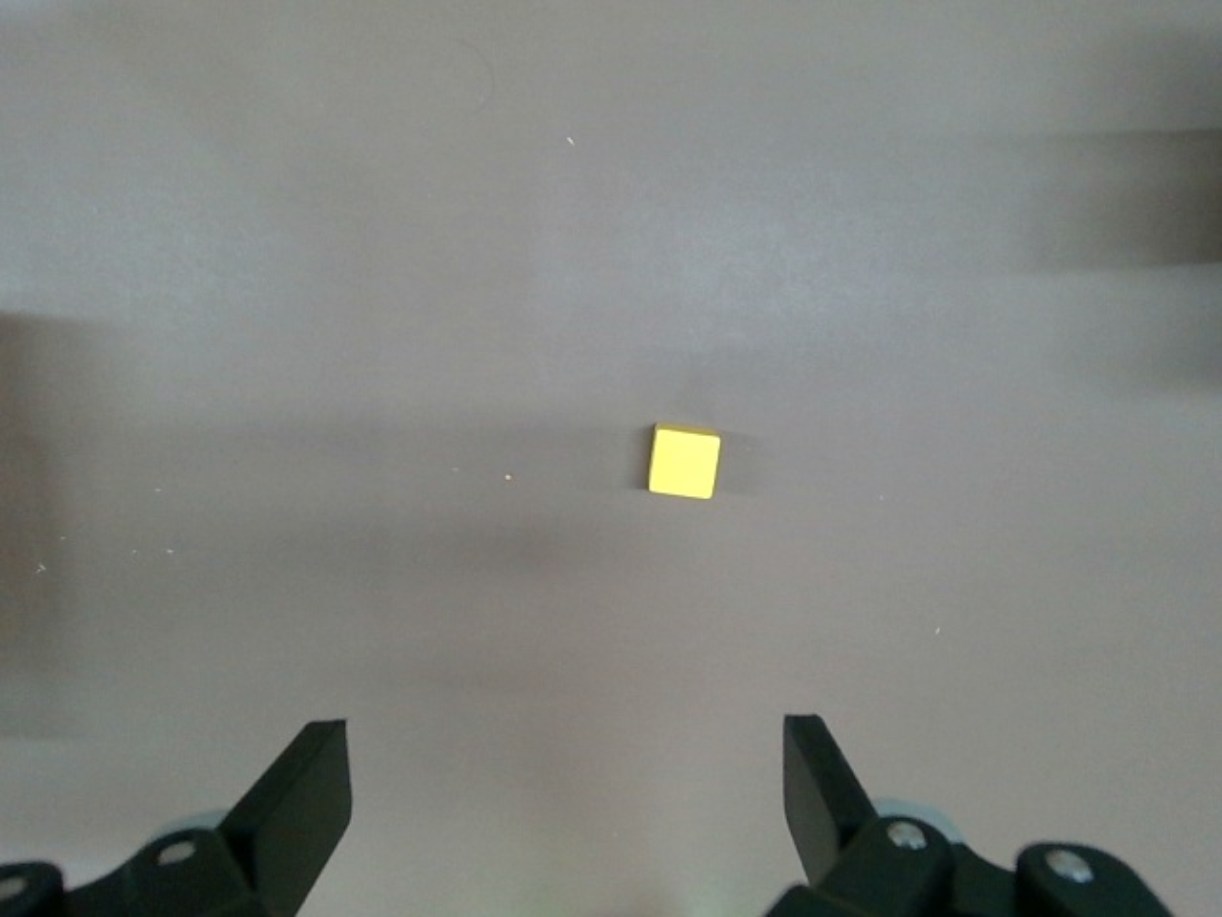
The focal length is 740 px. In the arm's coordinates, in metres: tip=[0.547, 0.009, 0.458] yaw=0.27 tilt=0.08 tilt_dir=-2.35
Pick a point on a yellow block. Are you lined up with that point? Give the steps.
Yellow block: pixel (684, 453)
Going straight down, the gripper lands at: (634, 447)
Gap right in the picture ≈ 0.040 m
Gap up in the picture ≈ 0.001 m
Picture right, in the arm's axes = (cos(yaw), sin(yaw)) = (cos(0.27), sin(0.27)) = (0.964, 0.267)
Picture up, in the arm's axes = (-sin(yaw), cos(yaw)) = (-0.267, 0.964)
Move = gap right × picture right + gap up × picture up = 0.040 × (0.964, 0.267) + 0.001 × (-0.267, 0.964) = (0.038, 0.012) m
Target = tip + move = (0.547, 0.009) + (0.038, 0.012) = (0.585, 0.021) m
Length of the move = √(0.038² + 0.012²) = 0.040 m
Lined up (within 0.02 m)? 0.040 ≥ 0.02, so no
